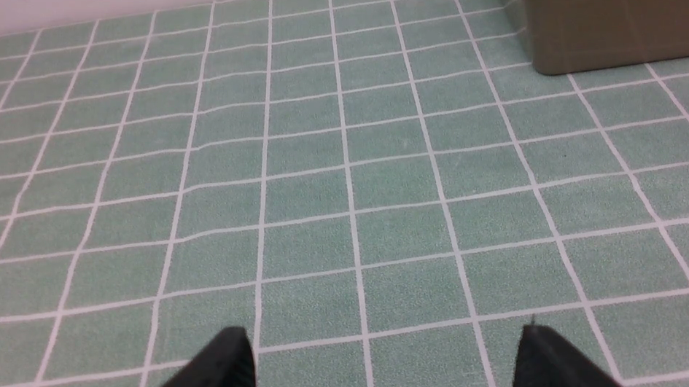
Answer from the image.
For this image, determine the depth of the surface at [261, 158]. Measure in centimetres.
38.8
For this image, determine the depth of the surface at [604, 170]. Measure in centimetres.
34.0
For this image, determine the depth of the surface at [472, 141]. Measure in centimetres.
37.4
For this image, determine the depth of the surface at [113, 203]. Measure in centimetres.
37.5
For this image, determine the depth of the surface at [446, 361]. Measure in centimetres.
26.6
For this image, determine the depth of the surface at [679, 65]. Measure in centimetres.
40.3
